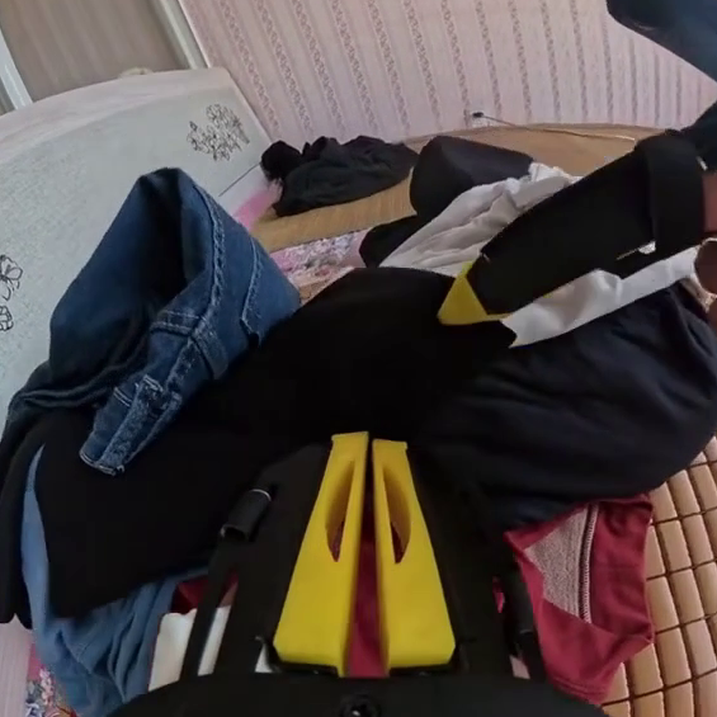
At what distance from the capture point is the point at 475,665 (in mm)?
46

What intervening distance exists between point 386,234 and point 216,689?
54.2cm

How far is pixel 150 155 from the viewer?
0.791 metres

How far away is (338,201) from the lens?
3.014ft

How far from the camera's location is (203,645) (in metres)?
0.051

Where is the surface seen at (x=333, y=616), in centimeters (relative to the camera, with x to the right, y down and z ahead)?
(-0.6, 4.9, 5.7)

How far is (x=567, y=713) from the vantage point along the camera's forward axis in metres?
0.031

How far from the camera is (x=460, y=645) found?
0.051m

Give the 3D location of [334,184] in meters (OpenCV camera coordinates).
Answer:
(-0.069, -0.487, 0.957)

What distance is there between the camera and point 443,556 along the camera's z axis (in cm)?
7.1

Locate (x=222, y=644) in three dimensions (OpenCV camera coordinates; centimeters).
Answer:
(-2.7, 5.2, 5.0)

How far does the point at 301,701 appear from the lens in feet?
0.123

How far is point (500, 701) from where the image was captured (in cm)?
3.5
